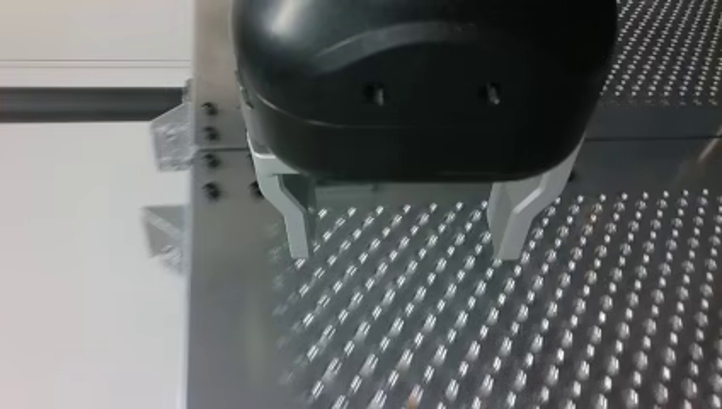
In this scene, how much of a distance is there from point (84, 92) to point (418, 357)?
357 mm

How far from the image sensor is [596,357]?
30.2 centimetres

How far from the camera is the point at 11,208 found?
1.121ft

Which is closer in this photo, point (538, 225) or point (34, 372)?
point (34, 372)

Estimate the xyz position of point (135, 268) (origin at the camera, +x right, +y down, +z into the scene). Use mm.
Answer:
(-144, 30, 323)

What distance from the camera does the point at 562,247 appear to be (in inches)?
14.13

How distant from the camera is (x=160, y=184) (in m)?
0.379

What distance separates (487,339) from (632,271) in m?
0.128

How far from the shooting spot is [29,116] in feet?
1.379

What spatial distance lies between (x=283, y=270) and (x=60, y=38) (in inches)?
13.58

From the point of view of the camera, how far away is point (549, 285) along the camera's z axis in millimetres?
334

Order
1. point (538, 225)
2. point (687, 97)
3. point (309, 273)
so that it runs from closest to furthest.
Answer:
point (309, 273) → point (538, 225) → point (687, 97)

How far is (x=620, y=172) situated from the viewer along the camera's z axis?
42.8cm

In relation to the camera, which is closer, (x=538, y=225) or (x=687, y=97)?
(x=538, y=225)

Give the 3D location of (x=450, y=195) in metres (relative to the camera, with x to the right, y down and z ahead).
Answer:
(0.061, -0.019, 0.379)

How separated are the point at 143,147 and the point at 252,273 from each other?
0.167 m

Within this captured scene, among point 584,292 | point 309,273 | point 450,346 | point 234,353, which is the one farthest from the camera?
point 584,292

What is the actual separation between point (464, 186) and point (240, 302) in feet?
0.615

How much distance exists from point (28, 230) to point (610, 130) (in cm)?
46.7

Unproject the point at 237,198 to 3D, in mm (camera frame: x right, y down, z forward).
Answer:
(-86, -15, 345)

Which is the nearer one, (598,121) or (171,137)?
(171,137)

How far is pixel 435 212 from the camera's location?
1.197ft

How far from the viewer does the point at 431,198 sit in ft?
1.225
